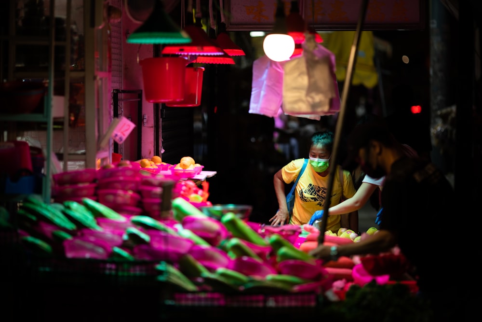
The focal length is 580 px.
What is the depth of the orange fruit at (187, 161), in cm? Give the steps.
Edge pixels: (180, 159), (195, 163)
True size: about 16.0 cm
Size in the image = sqrt((195 - 180)^2 + (163 - 159)^2) = 16 px
Distance from the camera = focal length * true size / size in the image = 580 * 16.0 / 16 = 580.0 cm
